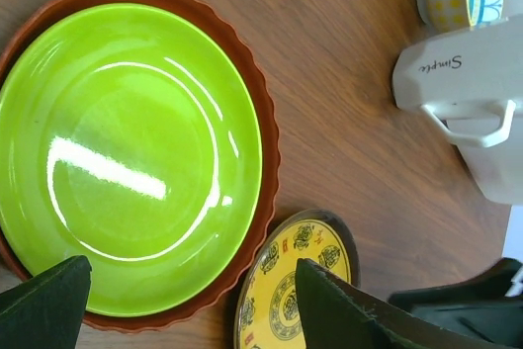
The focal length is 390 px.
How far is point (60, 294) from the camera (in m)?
0.118
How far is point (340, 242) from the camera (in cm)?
32.2
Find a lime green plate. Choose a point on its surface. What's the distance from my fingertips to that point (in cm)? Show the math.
Where the fingertips would meet: at (191, 265), depth ≈ 14.8 cm
Lime green plate: at (124, 146), depth ≈ 19.4 cm
Forward = object depth − fingertip depth = 19.4 − 14.8 = 4.6 cm
Right of the fingertips ≈ -3.7 cm
Down from the fingertips ≈ -5.2 cm
Distance = √(forward² + right² + down²) = √(4.6² + (-3.7)² + (-5.2)²) = 7.9 cm
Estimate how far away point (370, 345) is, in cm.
8.1
